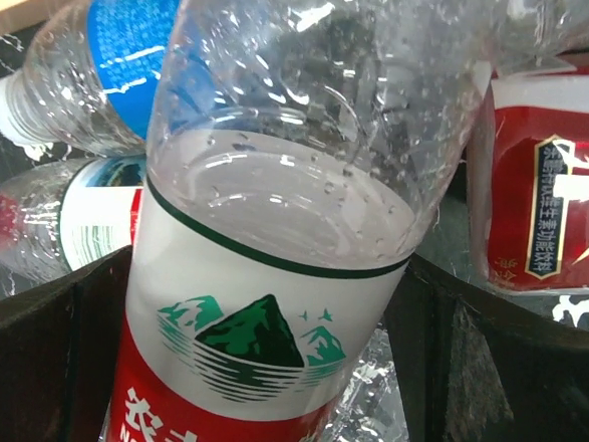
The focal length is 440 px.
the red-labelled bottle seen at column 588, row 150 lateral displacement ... Right: 8.0 centimetres
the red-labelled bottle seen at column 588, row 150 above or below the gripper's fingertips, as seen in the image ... Above
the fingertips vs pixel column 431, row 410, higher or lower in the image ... Higher
